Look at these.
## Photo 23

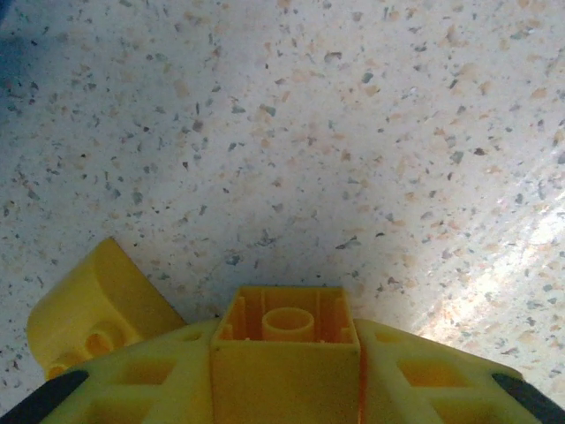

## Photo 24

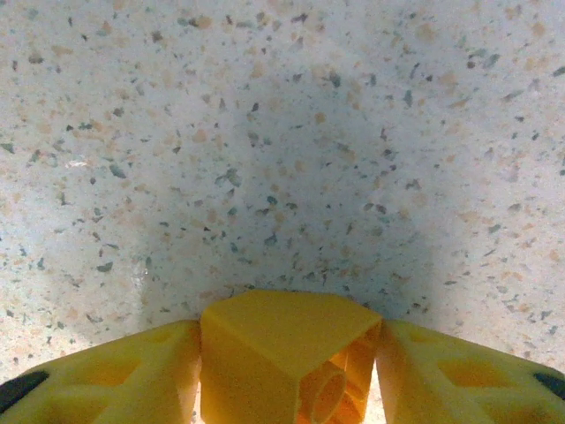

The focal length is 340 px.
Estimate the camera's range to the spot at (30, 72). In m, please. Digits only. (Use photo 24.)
0.078
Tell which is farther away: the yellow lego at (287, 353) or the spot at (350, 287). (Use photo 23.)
spot at (350, 287)
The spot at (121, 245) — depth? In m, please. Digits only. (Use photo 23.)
0.108
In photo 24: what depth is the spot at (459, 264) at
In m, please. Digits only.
0.087
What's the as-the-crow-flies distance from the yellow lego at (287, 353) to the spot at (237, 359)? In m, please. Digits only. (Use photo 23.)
0.011
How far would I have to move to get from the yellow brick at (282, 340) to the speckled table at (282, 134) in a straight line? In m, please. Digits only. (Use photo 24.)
0.045
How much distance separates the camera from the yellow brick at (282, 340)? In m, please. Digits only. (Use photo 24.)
0.069
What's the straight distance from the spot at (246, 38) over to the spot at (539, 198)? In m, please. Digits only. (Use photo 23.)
0.089
